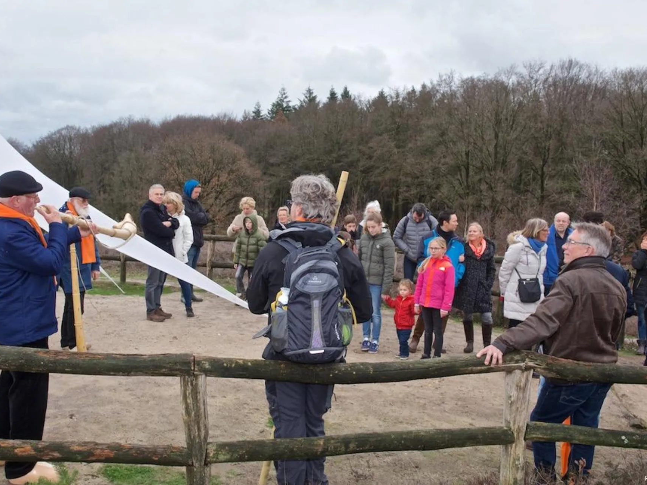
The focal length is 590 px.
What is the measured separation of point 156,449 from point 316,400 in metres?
0.82

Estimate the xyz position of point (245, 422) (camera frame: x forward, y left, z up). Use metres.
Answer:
(4.72, 0.63, -1.44)

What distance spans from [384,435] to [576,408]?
4.51 ft

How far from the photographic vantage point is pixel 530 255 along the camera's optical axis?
606 centimetres

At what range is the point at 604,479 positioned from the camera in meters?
3.85

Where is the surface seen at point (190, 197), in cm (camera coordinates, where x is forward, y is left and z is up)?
(835, 189, 63)

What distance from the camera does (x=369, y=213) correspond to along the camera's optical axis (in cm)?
698

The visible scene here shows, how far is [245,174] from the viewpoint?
35525 mm

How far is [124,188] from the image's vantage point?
127 ft

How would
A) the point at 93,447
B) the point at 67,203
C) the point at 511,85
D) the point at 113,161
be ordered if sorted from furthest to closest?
the point at 113,161
the point at 511,85
the point at 67,203
the point at 93,447

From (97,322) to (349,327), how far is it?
5.69 metres

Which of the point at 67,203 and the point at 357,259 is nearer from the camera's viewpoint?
the point at 357,259

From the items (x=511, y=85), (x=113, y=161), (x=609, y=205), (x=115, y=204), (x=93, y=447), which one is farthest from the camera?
(x=113, y=161)

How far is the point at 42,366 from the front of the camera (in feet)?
8.93

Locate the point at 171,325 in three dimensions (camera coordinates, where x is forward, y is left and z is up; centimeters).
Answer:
(776, 201, -109)

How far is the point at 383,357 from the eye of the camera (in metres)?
6.93

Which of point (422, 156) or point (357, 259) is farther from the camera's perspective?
point (422, 156)

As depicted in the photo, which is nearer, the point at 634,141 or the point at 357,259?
the point at 357,259

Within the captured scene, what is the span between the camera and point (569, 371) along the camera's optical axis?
3.21 m

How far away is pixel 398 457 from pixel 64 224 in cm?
280

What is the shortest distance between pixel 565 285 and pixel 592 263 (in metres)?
0.25

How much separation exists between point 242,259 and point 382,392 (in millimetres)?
3964

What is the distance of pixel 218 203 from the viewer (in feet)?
110
